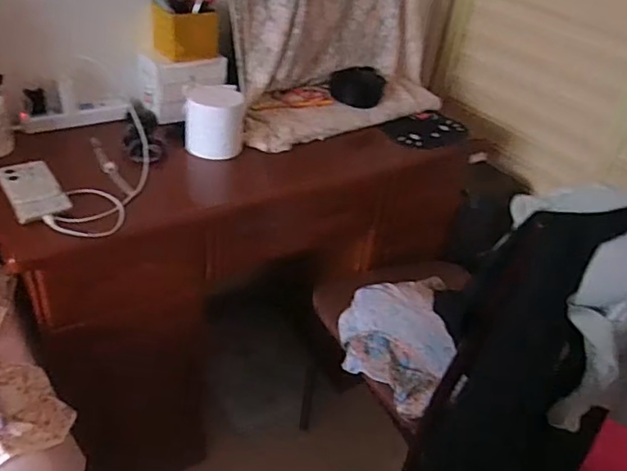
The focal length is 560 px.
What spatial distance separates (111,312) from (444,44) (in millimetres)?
1260

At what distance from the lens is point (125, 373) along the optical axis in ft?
3.766

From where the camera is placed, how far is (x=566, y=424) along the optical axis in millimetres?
739

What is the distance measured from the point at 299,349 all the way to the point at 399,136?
23.27 inches

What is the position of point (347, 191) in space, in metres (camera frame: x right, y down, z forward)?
(0.074, -0.097, 1.277)

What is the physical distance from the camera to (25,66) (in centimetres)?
103.3

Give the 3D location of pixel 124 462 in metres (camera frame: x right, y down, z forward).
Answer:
(-0.402, 0.483, 1.165)

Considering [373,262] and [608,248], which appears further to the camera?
[373,262]

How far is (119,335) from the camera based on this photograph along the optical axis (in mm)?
1123

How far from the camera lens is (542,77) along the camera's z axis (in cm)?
155.8

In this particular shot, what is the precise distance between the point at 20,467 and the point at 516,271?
67.1cm

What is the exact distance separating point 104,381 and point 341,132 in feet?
2.379

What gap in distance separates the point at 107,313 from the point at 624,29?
4.356 feet

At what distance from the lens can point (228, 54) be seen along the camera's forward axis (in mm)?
1188

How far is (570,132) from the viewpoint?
1.518 m

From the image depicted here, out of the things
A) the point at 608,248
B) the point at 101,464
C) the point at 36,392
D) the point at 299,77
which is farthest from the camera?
the point at 299,77

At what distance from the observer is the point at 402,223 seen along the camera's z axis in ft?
4.338

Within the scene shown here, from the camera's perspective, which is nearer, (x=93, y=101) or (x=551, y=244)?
(x=551, y=244)

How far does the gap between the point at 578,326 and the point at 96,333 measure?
2.832 ft

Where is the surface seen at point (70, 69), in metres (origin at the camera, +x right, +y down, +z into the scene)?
(-0.478, -0.325, 1.098)

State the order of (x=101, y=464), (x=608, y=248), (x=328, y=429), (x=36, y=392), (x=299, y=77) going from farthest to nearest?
(x=328, y=429)
(x=299, y=77)
(x=101, y=464)
(x=36, y=392)
(x=608, y=248)

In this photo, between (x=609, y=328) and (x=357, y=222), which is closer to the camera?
(x=609, y=328)

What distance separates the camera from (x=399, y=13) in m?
1.413
